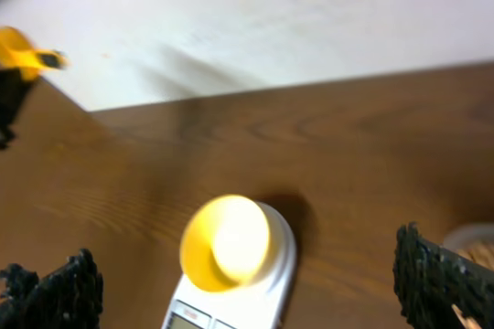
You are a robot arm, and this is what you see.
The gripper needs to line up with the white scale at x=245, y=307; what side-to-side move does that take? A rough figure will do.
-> 10 mm right
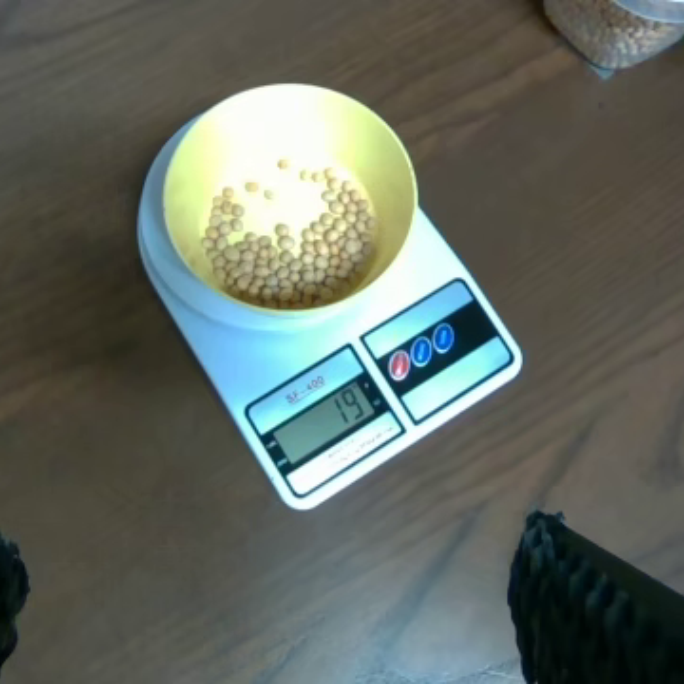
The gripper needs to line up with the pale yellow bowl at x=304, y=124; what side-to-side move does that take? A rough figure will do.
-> 19 mm right
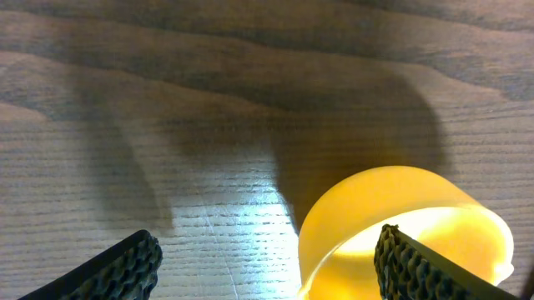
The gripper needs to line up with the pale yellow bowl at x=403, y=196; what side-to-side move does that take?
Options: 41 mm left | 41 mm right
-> 41 mm right
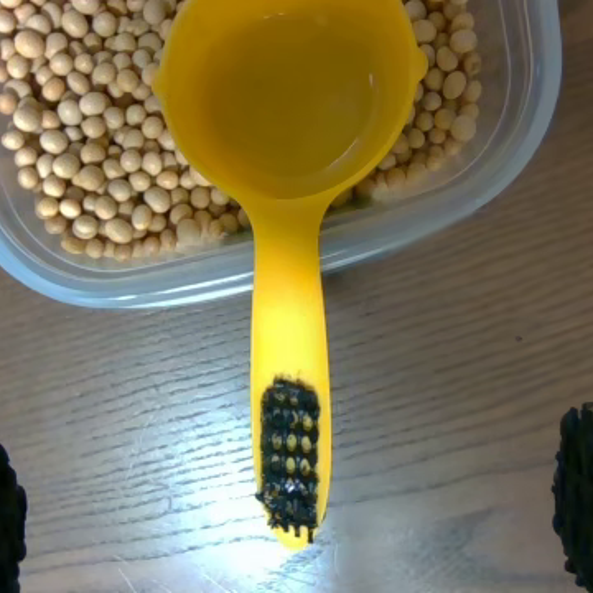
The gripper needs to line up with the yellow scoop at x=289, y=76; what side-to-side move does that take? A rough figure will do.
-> 4 mm right
